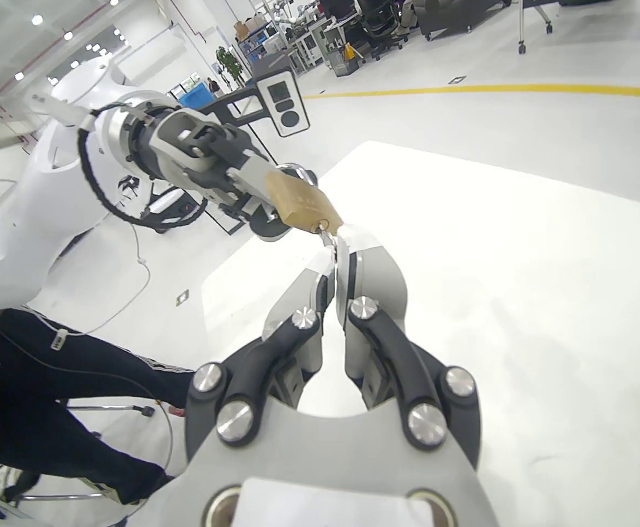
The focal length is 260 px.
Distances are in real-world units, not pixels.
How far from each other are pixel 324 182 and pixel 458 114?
5.690ft

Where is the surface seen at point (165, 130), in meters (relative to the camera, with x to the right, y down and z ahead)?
(-0.109, -0.094, 0.172)

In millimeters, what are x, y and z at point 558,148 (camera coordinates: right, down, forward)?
(1179, -561, 1156)

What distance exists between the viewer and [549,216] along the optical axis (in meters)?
0.307

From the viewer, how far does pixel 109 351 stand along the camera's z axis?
84.9 cm

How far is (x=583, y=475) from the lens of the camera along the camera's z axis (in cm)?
17.9

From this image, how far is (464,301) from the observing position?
30.7 cm

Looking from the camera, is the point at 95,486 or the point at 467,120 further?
the point at 467,120

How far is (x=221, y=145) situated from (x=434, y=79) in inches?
119.87

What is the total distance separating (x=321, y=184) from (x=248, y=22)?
622.8cm

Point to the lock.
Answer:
[301,202]

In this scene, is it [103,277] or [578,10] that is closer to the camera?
[578,10]

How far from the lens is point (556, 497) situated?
181mm

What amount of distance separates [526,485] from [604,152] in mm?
1543

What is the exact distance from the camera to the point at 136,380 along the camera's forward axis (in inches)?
36.05

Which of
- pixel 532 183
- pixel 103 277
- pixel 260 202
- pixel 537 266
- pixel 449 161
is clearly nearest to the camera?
pixel 260 202

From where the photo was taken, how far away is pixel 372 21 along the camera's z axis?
12.087ft

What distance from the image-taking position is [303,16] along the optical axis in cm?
488.0
